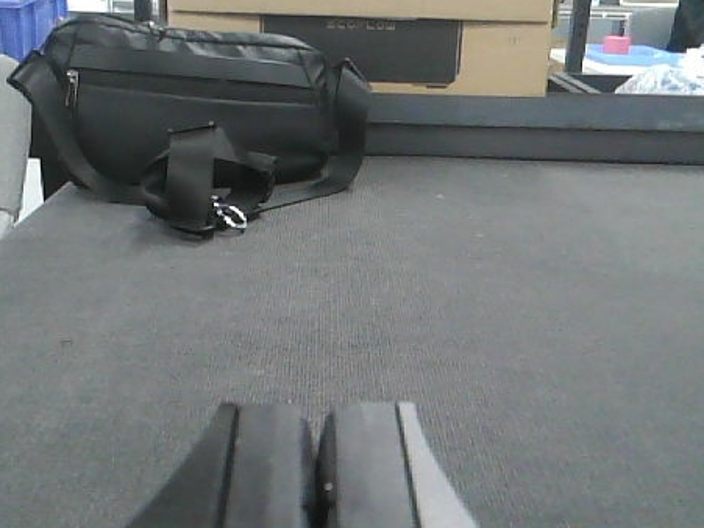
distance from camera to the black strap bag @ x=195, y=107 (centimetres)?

74.9 cm

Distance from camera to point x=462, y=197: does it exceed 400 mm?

Yep

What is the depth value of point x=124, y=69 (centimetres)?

73.4 cm

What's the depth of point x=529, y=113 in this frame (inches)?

35.7 in

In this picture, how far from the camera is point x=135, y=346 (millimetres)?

471 mm

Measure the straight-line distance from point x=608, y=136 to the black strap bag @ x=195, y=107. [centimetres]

48.6 cm

